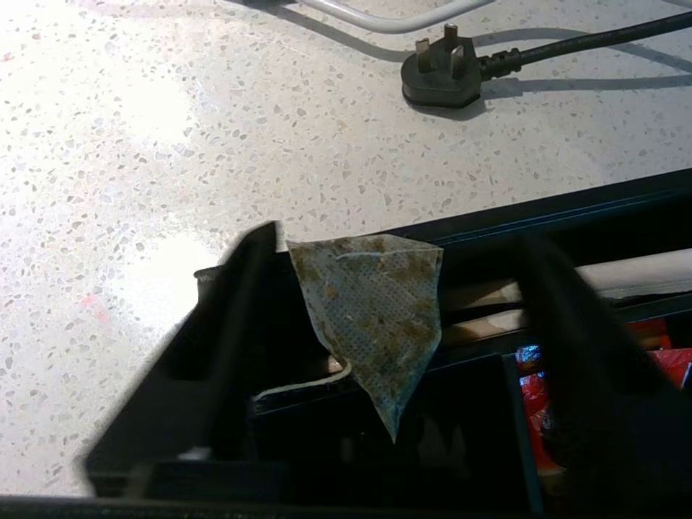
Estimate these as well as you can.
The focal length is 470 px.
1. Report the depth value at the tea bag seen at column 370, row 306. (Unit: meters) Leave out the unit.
0.12
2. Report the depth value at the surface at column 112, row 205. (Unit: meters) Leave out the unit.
0.23
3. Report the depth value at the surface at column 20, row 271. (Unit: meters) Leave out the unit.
0.22
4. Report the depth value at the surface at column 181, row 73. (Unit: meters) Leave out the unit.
0.24
